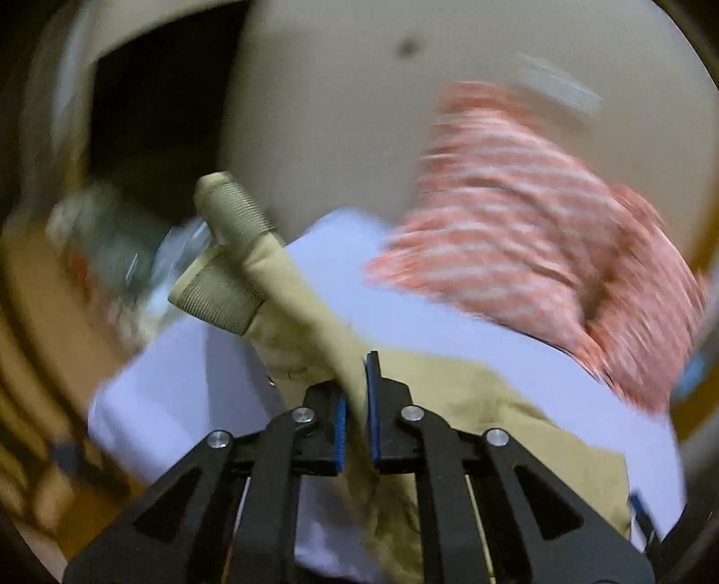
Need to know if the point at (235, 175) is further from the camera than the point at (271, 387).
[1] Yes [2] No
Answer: [1] Yes
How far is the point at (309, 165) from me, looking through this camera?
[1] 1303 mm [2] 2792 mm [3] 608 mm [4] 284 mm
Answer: [3] 608 mm
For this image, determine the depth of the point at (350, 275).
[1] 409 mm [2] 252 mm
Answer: [1] 409 mm
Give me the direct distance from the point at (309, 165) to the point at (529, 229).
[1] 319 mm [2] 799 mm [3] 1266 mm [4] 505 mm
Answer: [4] 505 mm
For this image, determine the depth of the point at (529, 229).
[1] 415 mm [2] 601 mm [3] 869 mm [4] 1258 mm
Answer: [1] 415 mm
